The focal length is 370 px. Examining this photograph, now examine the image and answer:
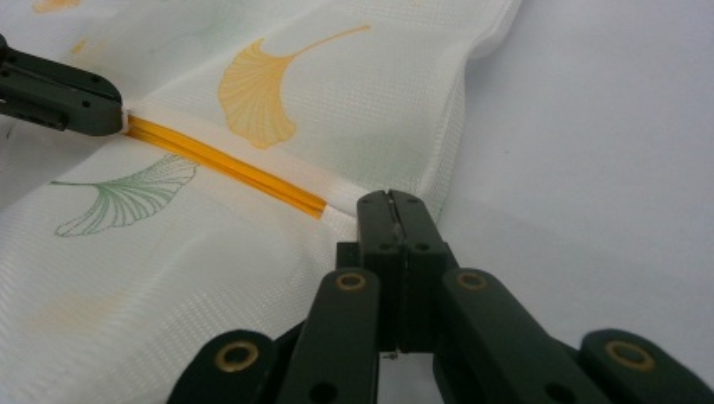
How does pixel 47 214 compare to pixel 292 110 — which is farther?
pixel 47 214

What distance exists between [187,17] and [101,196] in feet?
0.336

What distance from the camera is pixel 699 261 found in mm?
85

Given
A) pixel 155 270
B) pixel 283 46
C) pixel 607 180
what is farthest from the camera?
pixel 283 46

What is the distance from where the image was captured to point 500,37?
123 millimetres

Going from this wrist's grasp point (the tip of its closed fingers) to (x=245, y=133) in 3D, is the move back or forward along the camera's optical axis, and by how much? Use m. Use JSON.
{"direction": "forward", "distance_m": 0.021}

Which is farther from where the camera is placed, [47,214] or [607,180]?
[47,214]

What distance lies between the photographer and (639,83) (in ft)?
0.338

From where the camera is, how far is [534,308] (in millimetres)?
92

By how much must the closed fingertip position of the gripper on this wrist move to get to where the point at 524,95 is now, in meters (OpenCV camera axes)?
(0.043, -0.040, 0.000)

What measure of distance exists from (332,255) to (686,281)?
8.5 cm

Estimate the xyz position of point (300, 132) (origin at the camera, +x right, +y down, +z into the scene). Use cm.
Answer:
(-1.9, -2.3, 12.3)

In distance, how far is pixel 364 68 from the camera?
12.2cm

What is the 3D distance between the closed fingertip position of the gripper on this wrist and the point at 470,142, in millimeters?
36

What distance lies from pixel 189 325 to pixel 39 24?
26.1 cm

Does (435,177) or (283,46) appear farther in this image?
(283,46)

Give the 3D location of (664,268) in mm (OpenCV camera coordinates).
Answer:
(73, 16, 86)

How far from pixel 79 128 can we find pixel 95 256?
6.1 centimetres

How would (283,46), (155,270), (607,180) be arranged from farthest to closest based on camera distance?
1. (283,46)
2. (155,270)
3. (607,180)

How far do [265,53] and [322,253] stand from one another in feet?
0.306

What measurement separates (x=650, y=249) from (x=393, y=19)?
0.115 metres

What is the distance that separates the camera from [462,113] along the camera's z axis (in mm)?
114

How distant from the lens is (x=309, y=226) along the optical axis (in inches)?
4.32

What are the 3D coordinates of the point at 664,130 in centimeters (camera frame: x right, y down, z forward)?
(8.2, -1.9, 9.7)

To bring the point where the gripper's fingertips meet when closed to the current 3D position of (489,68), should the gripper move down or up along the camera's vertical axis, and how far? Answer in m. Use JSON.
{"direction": "up", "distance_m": 0.051}

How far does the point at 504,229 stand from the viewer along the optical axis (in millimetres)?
101

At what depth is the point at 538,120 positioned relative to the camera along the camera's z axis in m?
0.109
